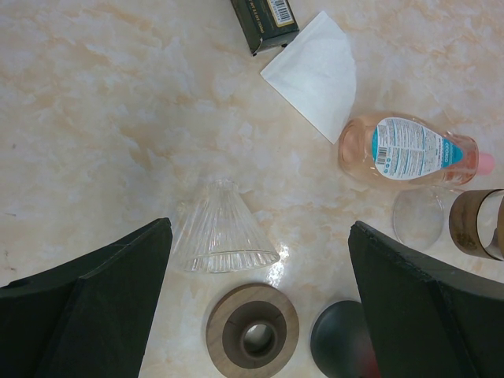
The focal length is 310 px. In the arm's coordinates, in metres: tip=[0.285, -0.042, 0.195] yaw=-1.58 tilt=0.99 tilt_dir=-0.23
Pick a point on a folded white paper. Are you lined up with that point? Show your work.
Folded white paper: at (315, 71)
Where the gripper would land, going straight down: (204, 221)
Offset right in the picture ≈ 0.123 m
Offset up in the picture ≈ 0.173 m
Picture right, in the arm's axes = (cos(yaw), sin(yaw)) = (cos(-1.58), sin(-1.58)) = (-0.009, -1.000)
Picture up, in the arm's axes = (-sin(yaw), cos(yaw)) = (1.000, -0.009)
Move = offset right × picture right + offset up × picture up = 0.123 × (-0.009, -1.000) + 0.173 × (1.000, -0.009) = (0.172, -0.125) m
Goal = tip + move = (0.285, -0.042) + (0.172, -0.125) = (0.457, -0.167) m
Distance to move = √(0.172² + (-0.125)²) = 0.213 m
Lined up (within 0.02 m)? 0.213 ≥ 0.02, so no
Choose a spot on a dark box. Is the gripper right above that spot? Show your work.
Dark box: at (264, 19)
Where the gripper would land, going straight down: (204, 221)
Offset right in the picture ≈ 0.048 m
Offset up in the picture ≈ 0.200 m
Picture right, in the arm's axes = (cos(yaw), sin(yaw)) = (cos(-1.58), sin(-1.58)) = (-0.009, -1.000)
Picture up, in the arm's axes = (-sin(yaw), cos(yaw)) = (1.000, -0.009)
Move = offset right × picture right + offset up × picture up = 0.048 × (-0.009, -1.000) + 0.200 × (1.000, -0.009) = (0.200, -0.050) m
Goal = tip + move = (0.285, -0.042) + (0.200, -0.050) = (0.485, -0.092) m
Distance to move = √(0.200² + (-0.050)²) = 0.206 m
Lined up (within 0.02 m)? 0.206 ≥ 0.02, so no
